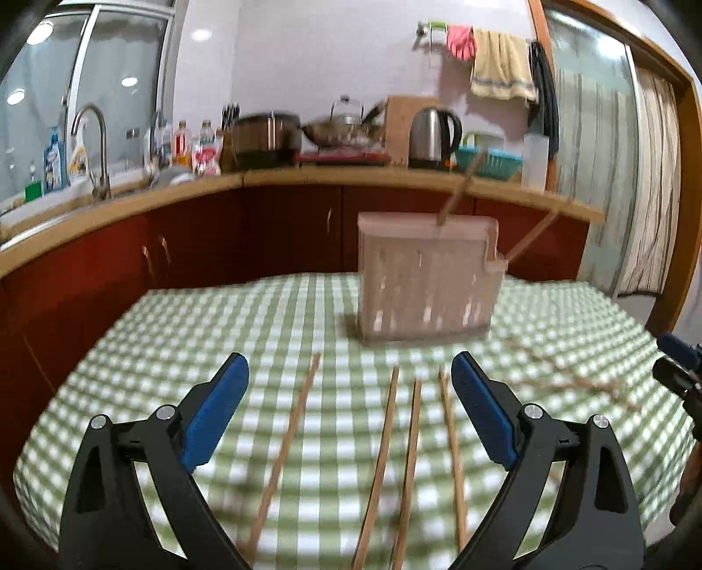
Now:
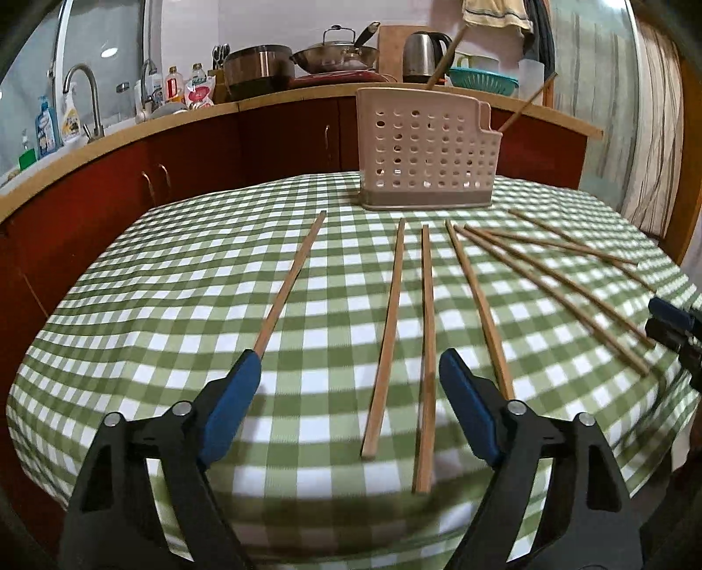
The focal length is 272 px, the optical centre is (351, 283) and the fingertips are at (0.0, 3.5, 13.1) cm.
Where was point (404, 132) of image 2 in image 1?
[405, 272]
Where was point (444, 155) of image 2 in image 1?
[445, 295]
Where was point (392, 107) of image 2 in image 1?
[394, 247]
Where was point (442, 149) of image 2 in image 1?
[443, 288]
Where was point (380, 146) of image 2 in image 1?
[380, 286]
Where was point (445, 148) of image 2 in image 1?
[447, 287]
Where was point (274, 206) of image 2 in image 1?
[274, 320]
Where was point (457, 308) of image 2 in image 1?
[435, 483]
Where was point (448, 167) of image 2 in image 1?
[447, 307]
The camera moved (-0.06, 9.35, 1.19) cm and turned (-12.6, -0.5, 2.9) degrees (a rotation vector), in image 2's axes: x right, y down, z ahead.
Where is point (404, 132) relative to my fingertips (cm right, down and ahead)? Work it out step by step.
Same point in image 1: (405, 272)
Lens distortion: too large to triangulate
Depth by eye: about 25.6 cm
Right of the camera: about 5.8 cm
Down from the camera: about -16.3 cm
From the fingertips = (right, down, depth) - fingertips = (5.8, -16.3, 25.6) - (0.0, 3.5, 13.1) = (5.8, -19.8, 12.5) cm
If I closed now, would that point be between the fingertips? no
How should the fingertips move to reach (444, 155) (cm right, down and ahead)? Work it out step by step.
Same point in image 1: (445, 295)
Lens distortion: too large to triangulate
Depth by eye: about 27.5 cm
Right of the camera: about 10.8 cm
Down from the camera: about -14.7 cm
From the fingertips = (right, down, depth) - fingertips = (10.8, -14.7, 27.5) - (0.0, 3.5, 13.1) = (10.8, -18.2, 14.4) cm
If I closed now, would that point be between the fingertips? no
